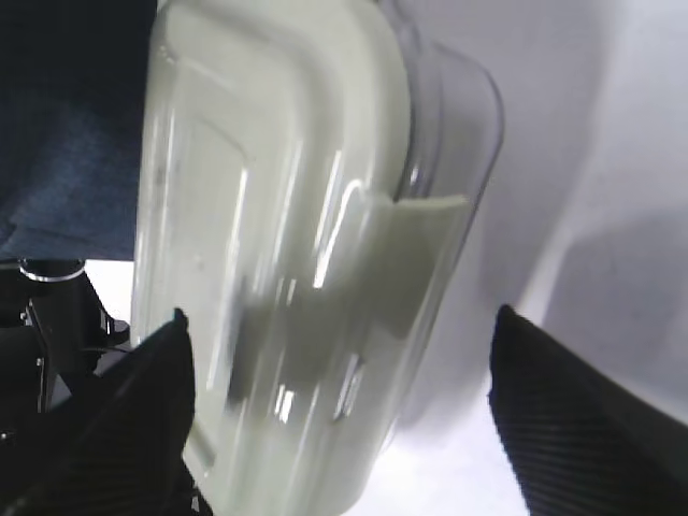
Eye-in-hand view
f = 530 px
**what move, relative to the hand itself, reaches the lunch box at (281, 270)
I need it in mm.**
left: 12 mm / up: 23 mm / back: 4 mm

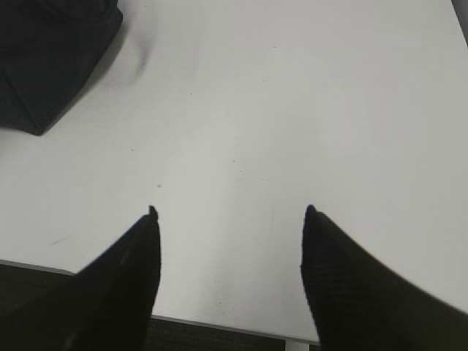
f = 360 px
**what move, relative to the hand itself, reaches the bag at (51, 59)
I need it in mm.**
left: 189 mm / up: 13 mm / forward: 306 mm

